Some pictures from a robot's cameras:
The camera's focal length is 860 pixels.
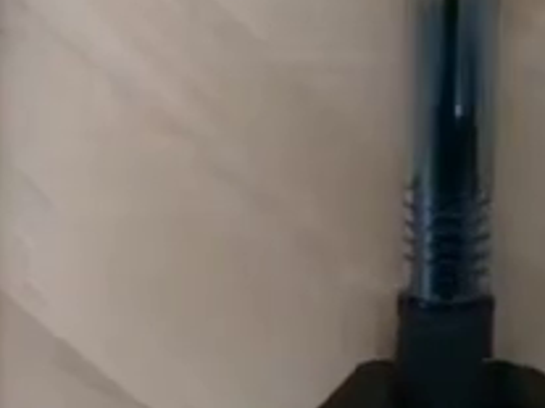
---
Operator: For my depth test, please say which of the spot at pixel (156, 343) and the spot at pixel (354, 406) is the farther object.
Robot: The spot at pixel (156, 343)
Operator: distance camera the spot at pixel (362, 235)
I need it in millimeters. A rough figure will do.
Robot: Approximately 99 millimetres
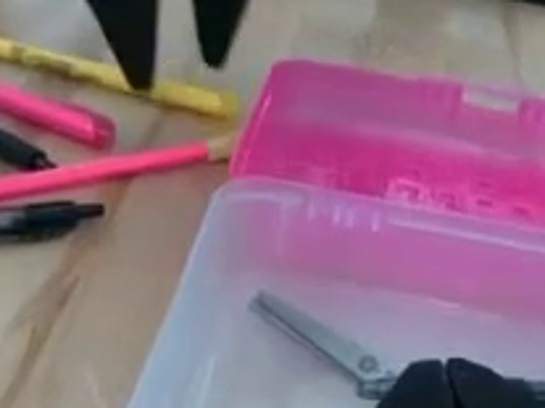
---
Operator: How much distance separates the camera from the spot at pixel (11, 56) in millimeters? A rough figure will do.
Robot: Approximately 442 millimetres
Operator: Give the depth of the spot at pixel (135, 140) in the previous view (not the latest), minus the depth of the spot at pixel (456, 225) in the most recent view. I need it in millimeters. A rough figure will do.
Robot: -192 millimetres
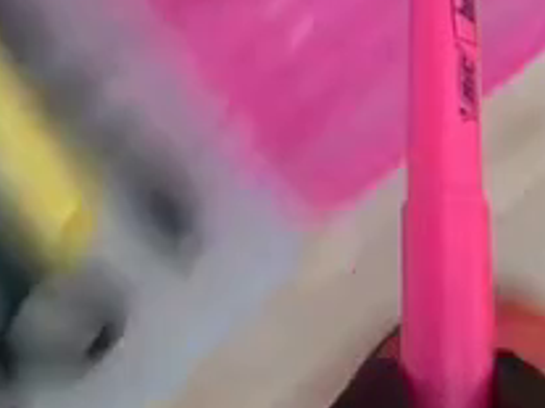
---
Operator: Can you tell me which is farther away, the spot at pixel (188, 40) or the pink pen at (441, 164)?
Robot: The spot at pixel (188, 40)
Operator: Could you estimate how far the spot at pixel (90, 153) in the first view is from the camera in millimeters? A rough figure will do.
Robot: Approximately 106 millimetres
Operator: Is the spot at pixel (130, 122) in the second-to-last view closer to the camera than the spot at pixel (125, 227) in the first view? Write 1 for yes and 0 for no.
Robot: 0
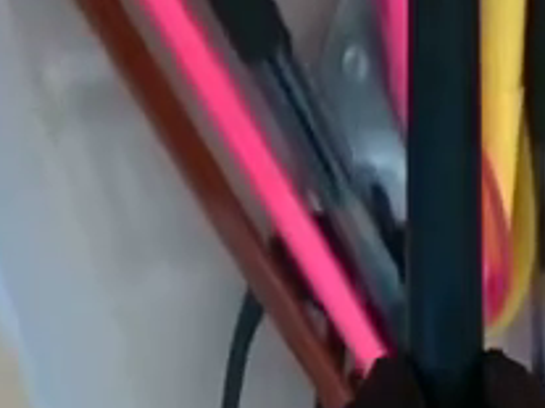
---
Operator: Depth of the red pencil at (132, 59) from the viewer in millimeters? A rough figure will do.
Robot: Approximately 166 millimetres
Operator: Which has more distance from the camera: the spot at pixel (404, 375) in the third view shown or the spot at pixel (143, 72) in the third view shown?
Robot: The spot at pixel (143, 72) in the third view shown
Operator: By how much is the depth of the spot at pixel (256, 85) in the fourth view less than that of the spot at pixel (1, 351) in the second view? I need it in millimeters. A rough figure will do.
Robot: 98 millimetres
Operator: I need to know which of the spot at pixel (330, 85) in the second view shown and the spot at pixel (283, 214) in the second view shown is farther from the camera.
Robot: The spot at pixel (330, 85) in the second view shown
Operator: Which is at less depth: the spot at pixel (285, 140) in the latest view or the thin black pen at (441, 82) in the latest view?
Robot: The thin black pen at (441, 82) in the latest view
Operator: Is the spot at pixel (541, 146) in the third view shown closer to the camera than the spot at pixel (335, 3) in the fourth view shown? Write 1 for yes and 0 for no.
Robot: 0
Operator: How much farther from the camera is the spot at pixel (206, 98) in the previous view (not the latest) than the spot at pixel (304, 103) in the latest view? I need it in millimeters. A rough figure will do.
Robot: 111 millimetres
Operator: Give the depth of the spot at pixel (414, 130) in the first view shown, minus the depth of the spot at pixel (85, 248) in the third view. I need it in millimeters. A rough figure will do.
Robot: -186 millimetres
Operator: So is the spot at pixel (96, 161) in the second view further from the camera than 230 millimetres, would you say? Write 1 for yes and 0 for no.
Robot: 1
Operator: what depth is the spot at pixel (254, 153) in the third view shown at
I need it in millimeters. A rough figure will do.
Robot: Approximately 296 millimetres
